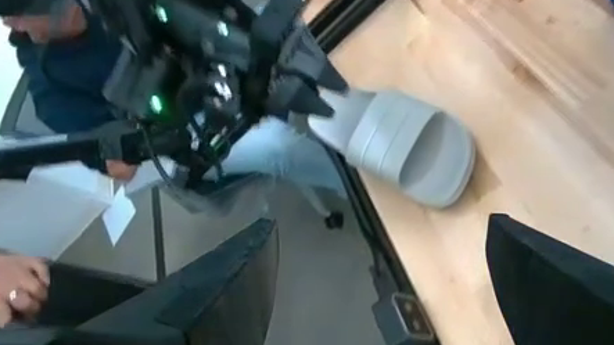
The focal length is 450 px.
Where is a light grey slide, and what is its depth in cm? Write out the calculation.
Position in the image: (399, 140)
Edges: (375, 174), (416, 99)
Apparent size = sqrt((416 - 375)^2 + (174 - 99)^2) = 85 px
Real size ≈ 9.3 cm
Distance from the camera = focal length * real size / apparent size = 450 * 9.3 / 85 = 49.2 cm
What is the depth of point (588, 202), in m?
0.387
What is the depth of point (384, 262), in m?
0.483
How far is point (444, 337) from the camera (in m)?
0.418
